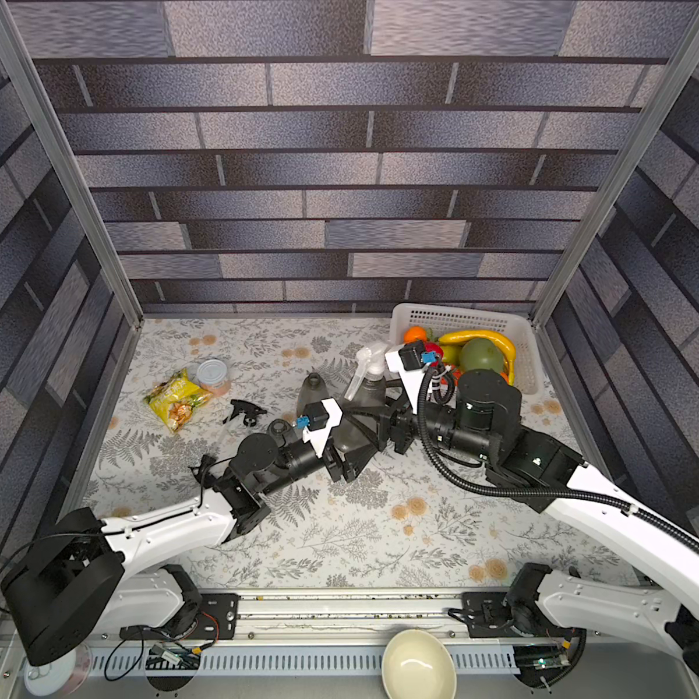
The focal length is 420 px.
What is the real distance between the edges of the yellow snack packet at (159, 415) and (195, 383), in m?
0.110
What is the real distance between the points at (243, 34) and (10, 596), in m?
0.902
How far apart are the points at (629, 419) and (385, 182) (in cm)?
75.2
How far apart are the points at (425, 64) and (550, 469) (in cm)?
75.0
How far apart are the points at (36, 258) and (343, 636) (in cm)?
92.1
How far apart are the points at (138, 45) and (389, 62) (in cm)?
46.1
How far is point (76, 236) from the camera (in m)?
0.988
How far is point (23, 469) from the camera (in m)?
0.802
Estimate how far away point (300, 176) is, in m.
0.959
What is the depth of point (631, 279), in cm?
91.5
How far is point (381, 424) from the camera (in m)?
0.560
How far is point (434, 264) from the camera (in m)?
1.151
